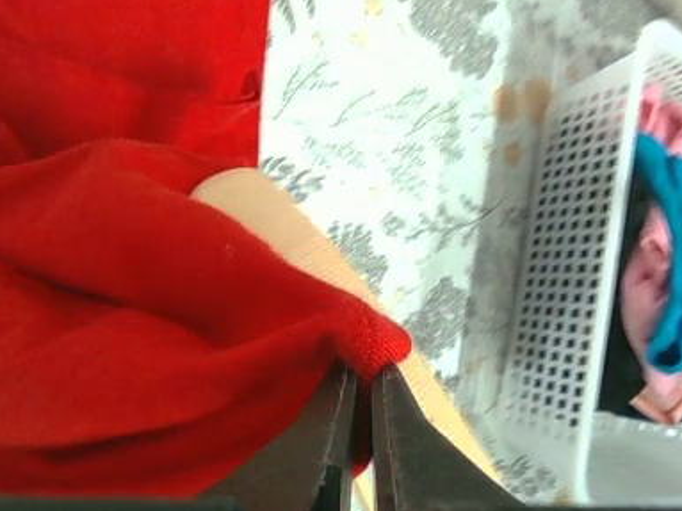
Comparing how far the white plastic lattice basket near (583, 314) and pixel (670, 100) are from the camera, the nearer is the white plastic lattice basket near (583, 314).
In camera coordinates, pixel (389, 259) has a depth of 46.5 centimeters.
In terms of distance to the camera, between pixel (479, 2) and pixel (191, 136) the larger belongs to pixel (479, 2).
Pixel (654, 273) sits 44.2 centimeters from the camera.
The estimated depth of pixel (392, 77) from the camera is 46.3 centimeters.
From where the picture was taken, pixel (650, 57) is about 49.7 centimeters away.
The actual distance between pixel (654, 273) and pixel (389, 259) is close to 17.4 centimeters.
